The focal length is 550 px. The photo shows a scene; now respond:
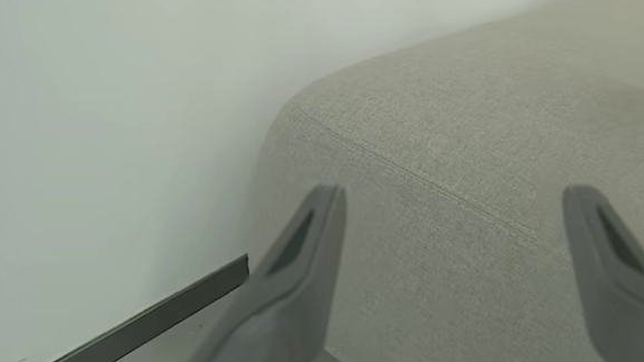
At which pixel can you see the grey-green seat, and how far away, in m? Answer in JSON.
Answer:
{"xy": [556, 127], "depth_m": 0.440}

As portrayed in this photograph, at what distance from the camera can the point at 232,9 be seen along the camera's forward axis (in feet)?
1.846

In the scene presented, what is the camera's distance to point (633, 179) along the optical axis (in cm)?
38.6

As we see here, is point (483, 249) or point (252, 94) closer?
point (483, 249)

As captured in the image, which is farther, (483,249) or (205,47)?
(205,47)

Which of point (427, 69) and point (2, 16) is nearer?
point (2, 16)

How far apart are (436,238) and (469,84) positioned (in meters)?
0.170

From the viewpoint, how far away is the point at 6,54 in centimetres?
45.6

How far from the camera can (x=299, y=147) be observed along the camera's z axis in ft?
1.664

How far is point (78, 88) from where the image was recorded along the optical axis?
506 mm

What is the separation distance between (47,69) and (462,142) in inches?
12.95

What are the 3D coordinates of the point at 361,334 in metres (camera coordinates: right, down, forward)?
(0.035, 0.132, 0.499)

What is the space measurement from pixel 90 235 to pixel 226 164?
0.492ft

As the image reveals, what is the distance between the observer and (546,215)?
0.379 metres

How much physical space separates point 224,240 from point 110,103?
25.5cm

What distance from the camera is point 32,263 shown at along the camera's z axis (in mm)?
569

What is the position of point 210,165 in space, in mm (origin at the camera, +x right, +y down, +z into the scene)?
(-118, -18, 656)

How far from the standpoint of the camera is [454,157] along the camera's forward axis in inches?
16.87
